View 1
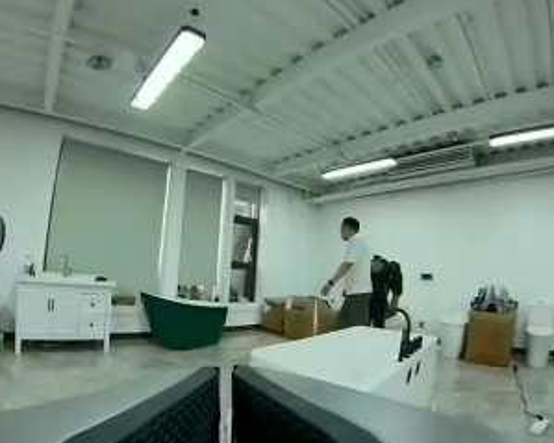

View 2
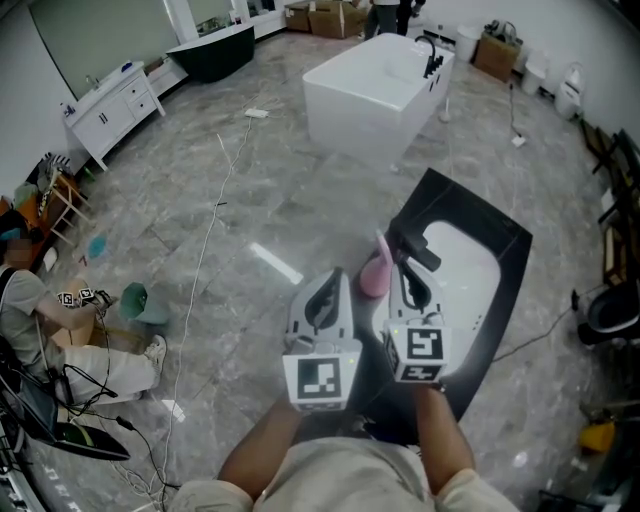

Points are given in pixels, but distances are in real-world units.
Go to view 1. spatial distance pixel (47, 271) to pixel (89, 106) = 2.07 m
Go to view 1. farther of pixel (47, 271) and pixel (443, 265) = pixel (443, 265)
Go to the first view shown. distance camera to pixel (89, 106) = 2.75 m
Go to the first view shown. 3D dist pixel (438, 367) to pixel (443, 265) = 1.78 m
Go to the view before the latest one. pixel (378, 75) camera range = 2.54 m
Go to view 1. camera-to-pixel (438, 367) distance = 2.89 m
